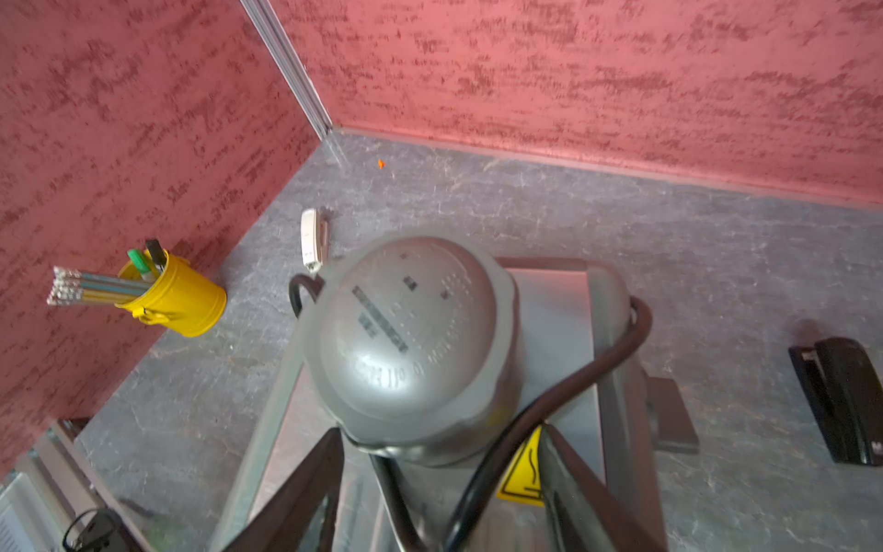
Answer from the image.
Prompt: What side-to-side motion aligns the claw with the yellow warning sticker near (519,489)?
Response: right 29 mm

